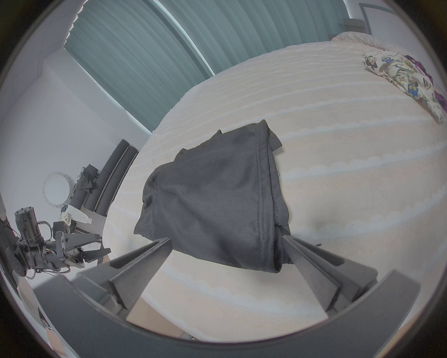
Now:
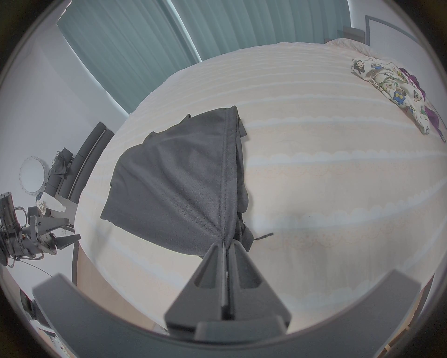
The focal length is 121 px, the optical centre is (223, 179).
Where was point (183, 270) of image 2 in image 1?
[230, 286]
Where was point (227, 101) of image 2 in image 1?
[253, 114]
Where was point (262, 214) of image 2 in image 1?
[309, 226]
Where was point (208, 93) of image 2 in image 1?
[232, 107]
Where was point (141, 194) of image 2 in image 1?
[181, 211]
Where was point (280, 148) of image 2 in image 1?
[318, 159]
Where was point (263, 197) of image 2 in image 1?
[308, 209]
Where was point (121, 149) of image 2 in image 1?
[150, 166]
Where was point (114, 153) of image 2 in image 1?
[142, 169]
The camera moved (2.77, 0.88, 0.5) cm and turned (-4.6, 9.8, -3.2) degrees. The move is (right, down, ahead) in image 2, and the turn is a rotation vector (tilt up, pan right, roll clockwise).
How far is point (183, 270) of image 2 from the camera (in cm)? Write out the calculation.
Same point in image 1: (230, 286)
Lens distortion: too large to triangulate
Depth by eye ≈ 11.2 cm
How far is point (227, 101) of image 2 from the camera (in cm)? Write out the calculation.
Same point in image 1: (253, 114)
Lens distortion: too large to triangulate
Depth by eye ≈ 24.9 cm
